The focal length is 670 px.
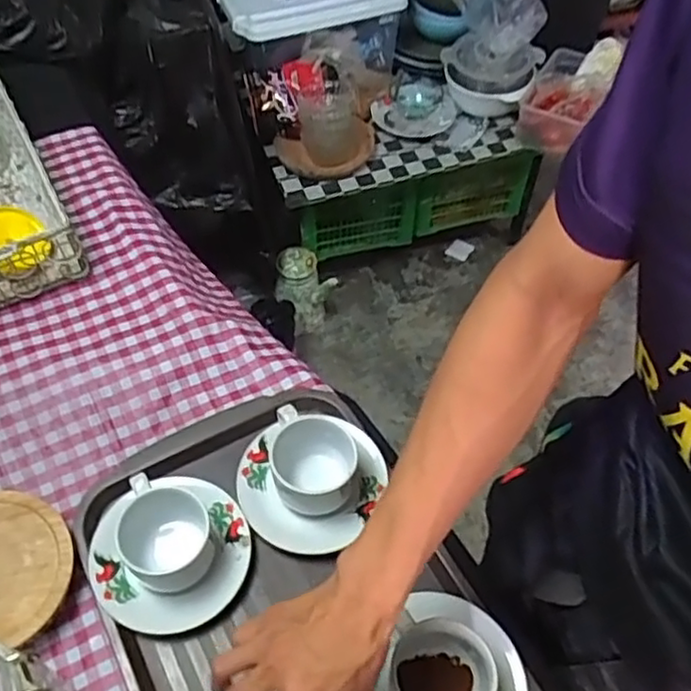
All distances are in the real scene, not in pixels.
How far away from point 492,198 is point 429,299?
0.939 ft

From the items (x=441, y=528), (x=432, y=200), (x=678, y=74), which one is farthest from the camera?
(x=432, y=200)

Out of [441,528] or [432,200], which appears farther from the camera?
[432,200]

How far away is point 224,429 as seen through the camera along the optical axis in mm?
696

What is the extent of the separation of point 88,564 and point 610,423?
1.510 ft

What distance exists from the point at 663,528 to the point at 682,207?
192 mm

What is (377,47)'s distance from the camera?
1537mm

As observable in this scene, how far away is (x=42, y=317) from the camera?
74.0cm

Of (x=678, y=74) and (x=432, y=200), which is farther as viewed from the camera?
(x=432, y=200)

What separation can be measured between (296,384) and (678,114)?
0.51 meters

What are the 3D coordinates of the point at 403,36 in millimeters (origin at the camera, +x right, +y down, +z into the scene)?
(122, -662, 1498)

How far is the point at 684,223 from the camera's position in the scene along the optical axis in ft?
1.03

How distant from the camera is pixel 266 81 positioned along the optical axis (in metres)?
1.40

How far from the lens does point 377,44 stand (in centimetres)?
153.6

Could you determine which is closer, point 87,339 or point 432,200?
point 87,339

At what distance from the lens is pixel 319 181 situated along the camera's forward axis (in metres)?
1.41

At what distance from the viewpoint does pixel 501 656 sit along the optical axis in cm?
56.6

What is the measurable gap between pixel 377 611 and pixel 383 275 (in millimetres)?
1344

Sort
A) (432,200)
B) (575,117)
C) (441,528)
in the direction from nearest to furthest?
(441,528), (575,117), (432,200)

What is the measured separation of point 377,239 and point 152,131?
0.67 meters

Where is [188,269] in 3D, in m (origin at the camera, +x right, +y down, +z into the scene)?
(-0.195, -0.094, 0.835)

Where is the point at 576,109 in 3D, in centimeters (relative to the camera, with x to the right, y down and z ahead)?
(45.9, -46.9, 140.6)

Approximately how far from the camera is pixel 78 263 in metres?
0.76
